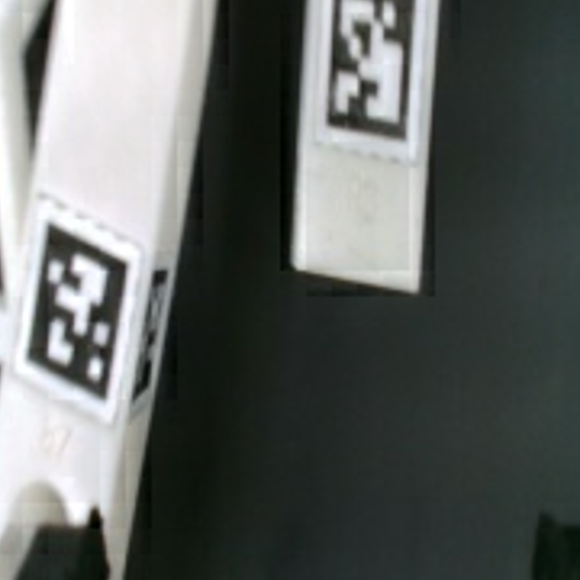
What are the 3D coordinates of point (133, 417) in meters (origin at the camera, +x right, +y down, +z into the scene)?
(-0.039, 0.018, 0.128)

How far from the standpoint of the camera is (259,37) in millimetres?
150

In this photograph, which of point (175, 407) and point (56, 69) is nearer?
point (56, 69)

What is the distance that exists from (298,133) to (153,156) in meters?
0.048

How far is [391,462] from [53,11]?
120 millimetres

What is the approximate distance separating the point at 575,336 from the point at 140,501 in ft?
0.439

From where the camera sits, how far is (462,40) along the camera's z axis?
0.152 metres

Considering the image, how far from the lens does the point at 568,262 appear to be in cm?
15.5

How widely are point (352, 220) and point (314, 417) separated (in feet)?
0.145

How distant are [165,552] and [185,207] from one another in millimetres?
59

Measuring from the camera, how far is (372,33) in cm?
12.3

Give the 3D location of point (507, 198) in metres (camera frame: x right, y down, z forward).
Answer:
(0.065, -0.015, 0.154)

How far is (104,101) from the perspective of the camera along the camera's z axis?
0.385ft

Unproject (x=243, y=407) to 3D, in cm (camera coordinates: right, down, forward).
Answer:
(-1.4, 2.0, 15.3)

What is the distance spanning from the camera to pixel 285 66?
150 mm

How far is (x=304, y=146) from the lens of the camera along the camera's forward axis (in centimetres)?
12.3

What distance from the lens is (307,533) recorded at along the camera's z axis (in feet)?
0.506

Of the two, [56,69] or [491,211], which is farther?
[491,211]

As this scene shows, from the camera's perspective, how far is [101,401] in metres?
0.119

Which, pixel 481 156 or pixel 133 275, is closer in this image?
pixel 133 275
